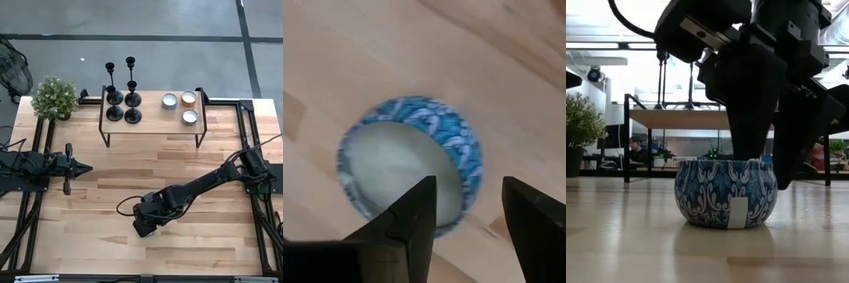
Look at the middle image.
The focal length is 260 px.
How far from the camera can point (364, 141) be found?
10.4cm

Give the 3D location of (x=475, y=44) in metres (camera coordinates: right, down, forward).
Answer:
(0.022, -0.041, 0.105)

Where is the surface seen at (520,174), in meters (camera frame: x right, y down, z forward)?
(0.048, 0.017, 0.123)

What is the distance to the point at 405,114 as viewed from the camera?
9.4 centimetres

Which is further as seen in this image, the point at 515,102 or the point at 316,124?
the point at 316,124

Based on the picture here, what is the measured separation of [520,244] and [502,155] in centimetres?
4.9

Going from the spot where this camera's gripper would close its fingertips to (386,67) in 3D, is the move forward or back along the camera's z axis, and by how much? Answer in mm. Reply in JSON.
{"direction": "forward", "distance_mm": 18}

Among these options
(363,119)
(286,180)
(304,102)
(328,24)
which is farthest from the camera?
(286,180)

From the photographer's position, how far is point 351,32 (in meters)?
0.12

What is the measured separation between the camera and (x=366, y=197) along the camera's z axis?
118mm

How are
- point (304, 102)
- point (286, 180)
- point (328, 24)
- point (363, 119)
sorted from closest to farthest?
point (363, 119)
point (328, 24)
point (304, 102)
point (286, 180)

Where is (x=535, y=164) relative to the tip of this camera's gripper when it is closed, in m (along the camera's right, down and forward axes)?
(0.032, -0.008, 0.010)

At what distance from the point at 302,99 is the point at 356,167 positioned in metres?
0.07

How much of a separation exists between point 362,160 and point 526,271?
75 millimetres

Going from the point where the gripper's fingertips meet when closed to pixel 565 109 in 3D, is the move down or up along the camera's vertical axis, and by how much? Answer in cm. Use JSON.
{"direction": "up", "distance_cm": 3.2}

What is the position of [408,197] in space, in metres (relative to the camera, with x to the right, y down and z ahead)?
(-0.005, 0.018, 0.082)

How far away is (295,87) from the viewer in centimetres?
15.1

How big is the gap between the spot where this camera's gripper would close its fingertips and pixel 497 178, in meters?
0.03

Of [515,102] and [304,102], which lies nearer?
[515,102]

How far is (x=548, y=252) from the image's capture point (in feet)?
0.21

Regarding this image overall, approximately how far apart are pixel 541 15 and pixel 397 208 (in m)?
0.09

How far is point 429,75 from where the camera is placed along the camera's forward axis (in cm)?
11.9

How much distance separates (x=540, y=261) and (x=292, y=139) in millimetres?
158

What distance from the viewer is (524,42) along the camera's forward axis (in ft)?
0.32

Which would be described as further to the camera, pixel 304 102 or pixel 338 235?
pixel 338 235

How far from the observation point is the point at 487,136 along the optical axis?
121 mm
